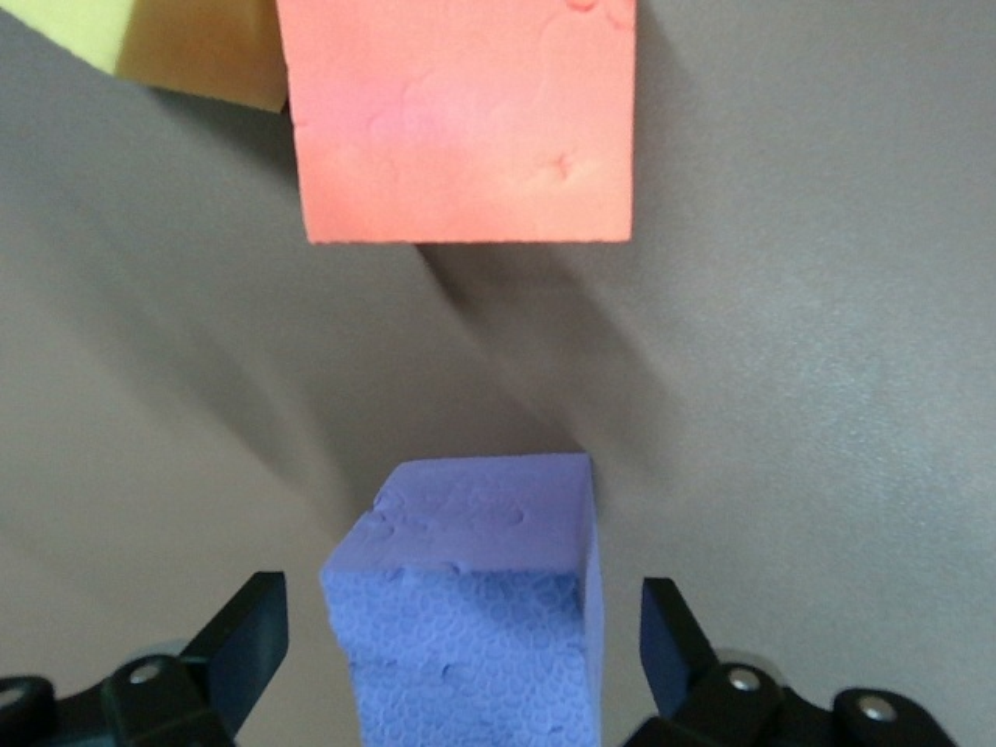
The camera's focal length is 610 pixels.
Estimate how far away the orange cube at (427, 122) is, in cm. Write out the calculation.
True size ≈ 5.8 cm
Endpoints: (293, 122), (632, 122)
Apparent size = 632 - 293 = 339 px
Distance = focal length * true size / apparent size = 610 * 5.8 / 339 = 10.4 cm
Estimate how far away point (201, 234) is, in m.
0.177
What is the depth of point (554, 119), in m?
0.099
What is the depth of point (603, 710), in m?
0.208
